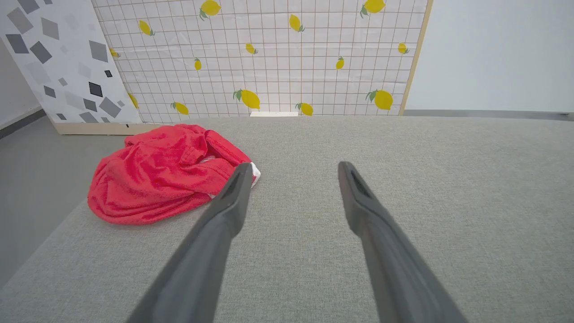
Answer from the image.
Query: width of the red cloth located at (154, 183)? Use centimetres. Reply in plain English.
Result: The physical width of the red cloth located at (154, 183) comes out to 19.6 centimetres.
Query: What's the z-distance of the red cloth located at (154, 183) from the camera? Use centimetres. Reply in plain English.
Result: In camera coordinates, the red cloth located at (154, 183) has a depth of 26.5 centimetres.
